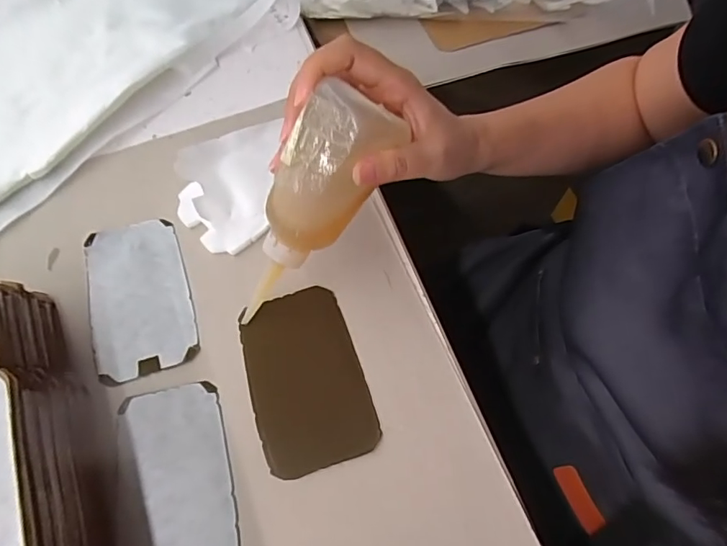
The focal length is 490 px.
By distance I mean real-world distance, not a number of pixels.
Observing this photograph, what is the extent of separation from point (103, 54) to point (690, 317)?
0.50 m

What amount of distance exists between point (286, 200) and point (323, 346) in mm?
109

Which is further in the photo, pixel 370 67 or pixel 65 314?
pixel 65 314

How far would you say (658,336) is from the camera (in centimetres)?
28.9

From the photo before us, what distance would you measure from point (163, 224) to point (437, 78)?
0.29 meters

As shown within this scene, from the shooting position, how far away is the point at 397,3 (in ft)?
1.54

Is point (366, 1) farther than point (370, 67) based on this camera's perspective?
Yes

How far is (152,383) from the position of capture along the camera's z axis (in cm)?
33.5

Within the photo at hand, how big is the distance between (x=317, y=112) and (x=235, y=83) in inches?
8.32

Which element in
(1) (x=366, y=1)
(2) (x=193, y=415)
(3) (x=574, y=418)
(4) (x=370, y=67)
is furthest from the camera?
(1) (x=366, y=1)

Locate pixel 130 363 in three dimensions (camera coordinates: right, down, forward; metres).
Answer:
(-0.163, 0.063, 0.340)

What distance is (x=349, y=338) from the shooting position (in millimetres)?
346

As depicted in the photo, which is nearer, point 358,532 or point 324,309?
point 358,532

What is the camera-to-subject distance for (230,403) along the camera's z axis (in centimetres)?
33.0

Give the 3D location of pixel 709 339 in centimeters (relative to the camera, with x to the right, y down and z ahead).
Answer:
(18.8, 3.6, 26.4)

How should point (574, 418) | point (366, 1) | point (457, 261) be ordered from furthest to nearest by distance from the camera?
point (457, 261) → point (366, 1) → point (574, 418)

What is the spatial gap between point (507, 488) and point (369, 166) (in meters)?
0.21

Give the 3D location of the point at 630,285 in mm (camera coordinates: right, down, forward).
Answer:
(168, 8, 306)

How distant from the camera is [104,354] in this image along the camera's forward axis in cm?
34.4

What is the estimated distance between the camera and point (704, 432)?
0.26 metres

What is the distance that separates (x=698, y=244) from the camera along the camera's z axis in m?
0.27

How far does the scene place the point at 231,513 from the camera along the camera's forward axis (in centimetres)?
30.4

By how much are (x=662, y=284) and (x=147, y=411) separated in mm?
335
